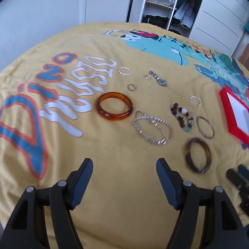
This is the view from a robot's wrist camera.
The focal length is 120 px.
I'd like to know the distance between the watch located at [158, 78] and point [208, 158]. Tell me briefly.
My estimate is 0.25m.
dist point [117, 59] to point [109, 229]? Tell me briefly.
0.42m
How far is point [208, 158] from where the picture was taken? Tell me briefly.
The depth is 0.20m.
What's the distance from my viewpoint to the watch located at [158, 78]? Tell me briefly.
It's roughly 0.32m from the lens.
